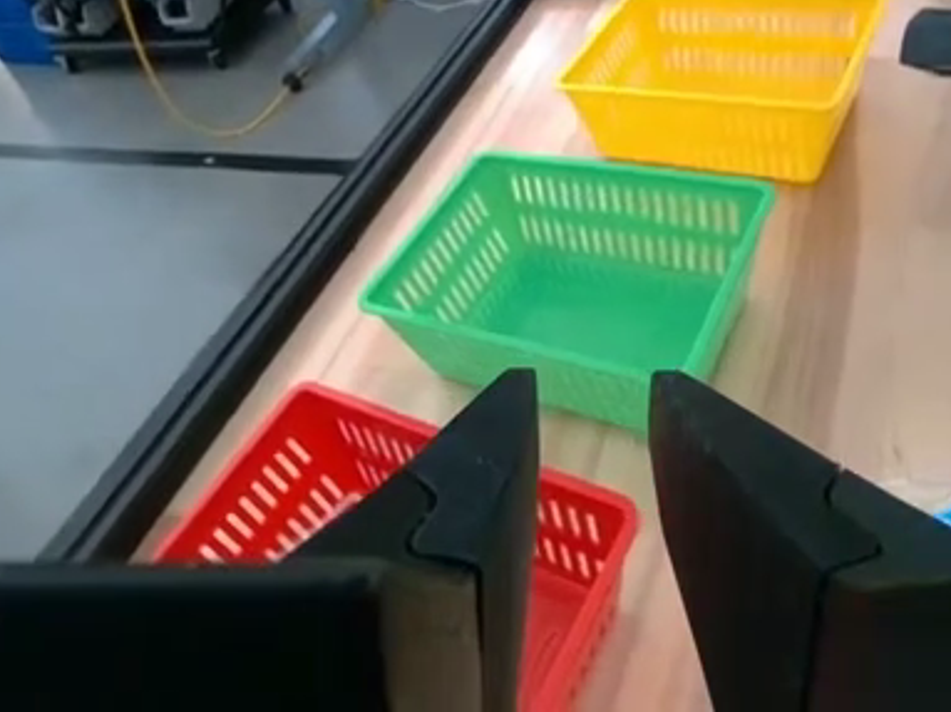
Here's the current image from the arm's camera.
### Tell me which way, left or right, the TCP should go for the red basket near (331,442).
I'd say left.

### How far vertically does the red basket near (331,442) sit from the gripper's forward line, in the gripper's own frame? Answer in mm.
Estimate: 120 mm down.

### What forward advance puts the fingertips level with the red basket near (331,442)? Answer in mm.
184 mm from the fingertips.

